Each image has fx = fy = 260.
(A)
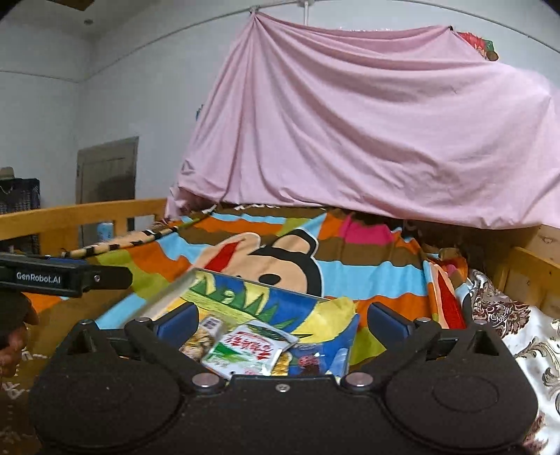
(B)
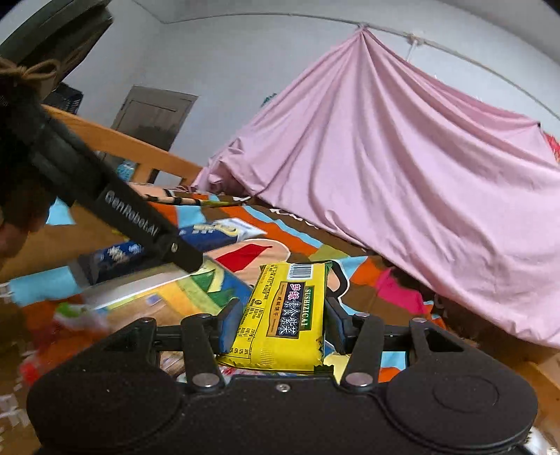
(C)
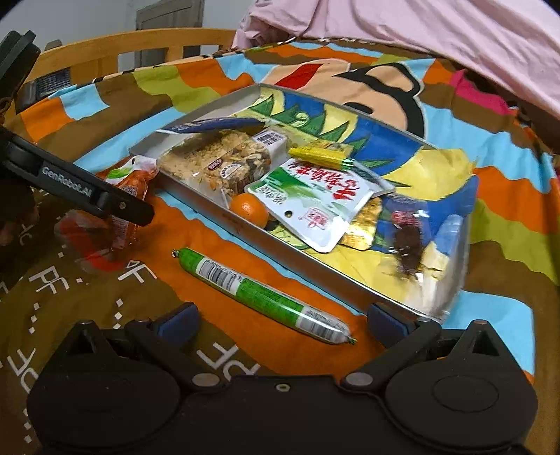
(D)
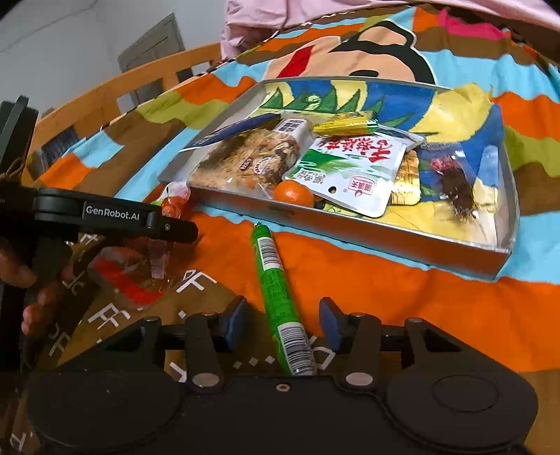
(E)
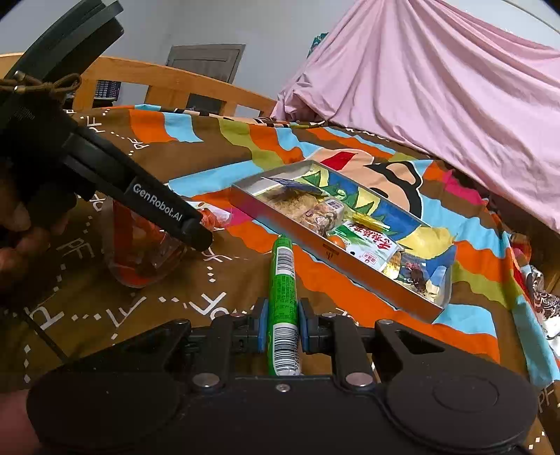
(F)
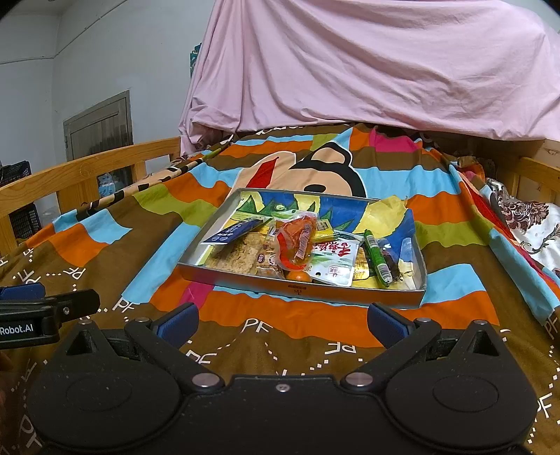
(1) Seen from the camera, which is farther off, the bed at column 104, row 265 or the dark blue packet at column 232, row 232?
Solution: The dark blue packet
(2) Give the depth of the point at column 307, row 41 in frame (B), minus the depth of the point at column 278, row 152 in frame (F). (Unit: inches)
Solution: 17 inches
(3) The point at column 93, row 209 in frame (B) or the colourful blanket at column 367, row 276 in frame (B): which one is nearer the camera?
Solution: The point at column 93, row 209 in frame (B)
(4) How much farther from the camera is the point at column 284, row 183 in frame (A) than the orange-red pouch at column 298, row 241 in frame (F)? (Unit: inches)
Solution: 16 inches
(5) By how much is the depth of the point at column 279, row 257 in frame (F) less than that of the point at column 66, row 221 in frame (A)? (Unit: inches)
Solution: 6 inches
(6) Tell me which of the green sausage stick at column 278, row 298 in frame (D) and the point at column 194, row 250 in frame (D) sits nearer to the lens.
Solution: The green sausage stick at column 278, row 298 in frame (D)
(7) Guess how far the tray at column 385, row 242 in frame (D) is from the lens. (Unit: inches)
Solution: About 6 inches
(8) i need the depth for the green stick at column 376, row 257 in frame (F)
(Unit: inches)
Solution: About 14 inches
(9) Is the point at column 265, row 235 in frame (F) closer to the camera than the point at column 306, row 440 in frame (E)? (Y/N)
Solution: N
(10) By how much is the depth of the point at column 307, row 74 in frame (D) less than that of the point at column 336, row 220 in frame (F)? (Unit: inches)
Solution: 5 inches
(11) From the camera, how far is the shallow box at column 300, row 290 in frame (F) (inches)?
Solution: About 13 inches
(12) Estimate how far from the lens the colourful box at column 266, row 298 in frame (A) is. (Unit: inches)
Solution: About 20 inches
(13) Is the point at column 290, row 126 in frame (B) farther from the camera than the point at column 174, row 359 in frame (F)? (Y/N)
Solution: Y
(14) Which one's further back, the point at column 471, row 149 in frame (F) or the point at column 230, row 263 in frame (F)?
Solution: The point at column 471, row 149 in frame (F)
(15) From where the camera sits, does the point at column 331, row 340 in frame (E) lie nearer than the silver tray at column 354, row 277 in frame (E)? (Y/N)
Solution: Y
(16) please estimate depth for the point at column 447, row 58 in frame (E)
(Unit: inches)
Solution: About 24 inches
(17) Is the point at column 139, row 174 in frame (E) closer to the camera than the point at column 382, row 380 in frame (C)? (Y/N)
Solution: N
